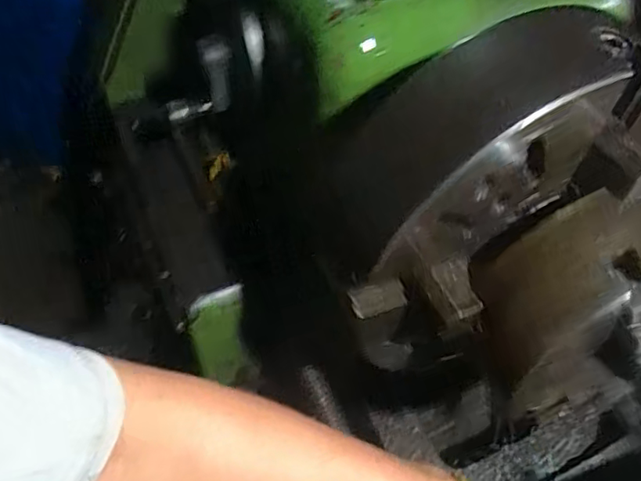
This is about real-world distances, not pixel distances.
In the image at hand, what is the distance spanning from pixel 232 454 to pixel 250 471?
1.5cm

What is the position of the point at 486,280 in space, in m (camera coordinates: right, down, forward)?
(0.136, 0.033, 0.463)

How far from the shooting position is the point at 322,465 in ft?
1.21

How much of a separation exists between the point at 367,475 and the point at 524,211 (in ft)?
0.83

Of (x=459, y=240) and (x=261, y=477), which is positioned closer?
(x=261, y=477)

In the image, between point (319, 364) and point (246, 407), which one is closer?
point (246, 407)

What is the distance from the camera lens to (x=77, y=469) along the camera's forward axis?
0.29 m

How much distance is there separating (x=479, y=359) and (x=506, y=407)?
0.515 ft

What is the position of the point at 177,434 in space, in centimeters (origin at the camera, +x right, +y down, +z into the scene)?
(-8.3, 11.2, 33.5)

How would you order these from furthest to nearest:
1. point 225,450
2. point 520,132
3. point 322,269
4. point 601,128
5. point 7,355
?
point 322,269, point 601,128, point 520,132, point 225,450, point 7,355

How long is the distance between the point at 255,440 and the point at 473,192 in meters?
0.23

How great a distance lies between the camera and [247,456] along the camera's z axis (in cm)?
35.1

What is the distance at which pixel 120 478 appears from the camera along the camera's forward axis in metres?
0.32

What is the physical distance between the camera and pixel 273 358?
2.162 ft

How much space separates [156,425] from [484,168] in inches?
10.71

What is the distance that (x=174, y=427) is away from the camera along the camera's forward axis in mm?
336

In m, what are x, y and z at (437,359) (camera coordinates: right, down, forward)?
(0.134, 0.136, 0.649)

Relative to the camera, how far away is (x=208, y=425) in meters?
0.35

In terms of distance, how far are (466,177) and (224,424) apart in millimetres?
232

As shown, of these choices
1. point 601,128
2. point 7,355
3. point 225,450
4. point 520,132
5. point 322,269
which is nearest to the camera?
point 7,355

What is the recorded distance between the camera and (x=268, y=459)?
0.36 m

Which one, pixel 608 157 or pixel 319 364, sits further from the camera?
pixel 319 364

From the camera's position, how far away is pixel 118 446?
0.32 m
